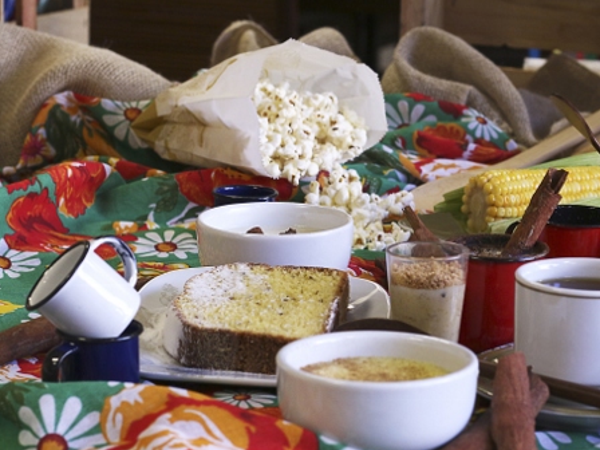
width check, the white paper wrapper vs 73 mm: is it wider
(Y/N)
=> Y
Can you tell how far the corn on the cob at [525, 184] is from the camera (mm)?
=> 1341
